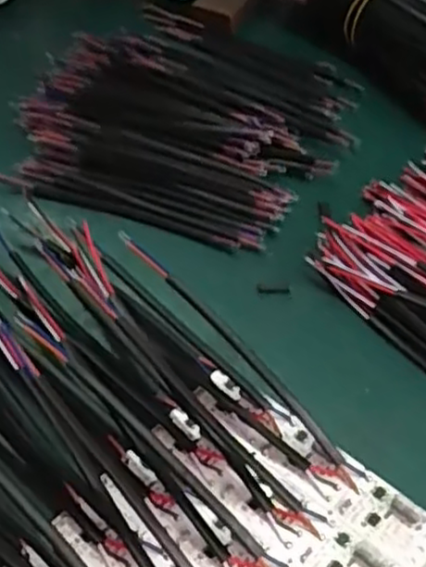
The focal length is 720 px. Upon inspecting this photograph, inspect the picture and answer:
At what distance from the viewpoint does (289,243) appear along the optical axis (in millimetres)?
370

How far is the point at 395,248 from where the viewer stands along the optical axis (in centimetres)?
35.0

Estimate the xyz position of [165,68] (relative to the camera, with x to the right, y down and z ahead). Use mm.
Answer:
(-28, -131, 455)

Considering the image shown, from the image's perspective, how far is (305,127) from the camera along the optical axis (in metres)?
0.420

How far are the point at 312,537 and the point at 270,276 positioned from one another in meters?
0.135

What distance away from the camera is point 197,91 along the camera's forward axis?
0.437 metres

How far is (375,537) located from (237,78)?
0.953 ft

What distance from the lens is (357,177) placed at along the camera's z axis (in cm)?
39.5

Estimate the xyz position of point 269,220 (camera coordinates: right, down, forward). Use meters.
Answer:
(0.030, -0.033, 0.377)

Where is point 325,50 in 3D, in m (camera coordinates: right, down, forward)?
(0.073, -0.148, 0.467)

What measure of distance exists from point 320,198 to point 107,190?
11.4 cm

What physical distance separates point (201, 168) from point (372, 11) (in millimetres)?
161

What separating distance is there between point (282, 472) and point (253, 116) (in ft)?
0.699

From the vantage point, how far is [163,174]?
1.296 feet

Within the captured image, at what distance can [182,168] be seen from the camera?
396 mm

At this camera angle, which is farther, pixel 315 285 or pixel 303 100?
pixel 303 100

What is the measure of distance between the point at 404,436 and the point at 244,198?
0.155m

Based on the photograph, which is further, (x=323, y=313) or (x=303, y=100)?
(x=303, y=100)

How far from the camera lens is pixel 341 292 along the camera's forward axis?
13.44 inches

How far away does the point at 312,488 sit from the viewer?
0.281 m
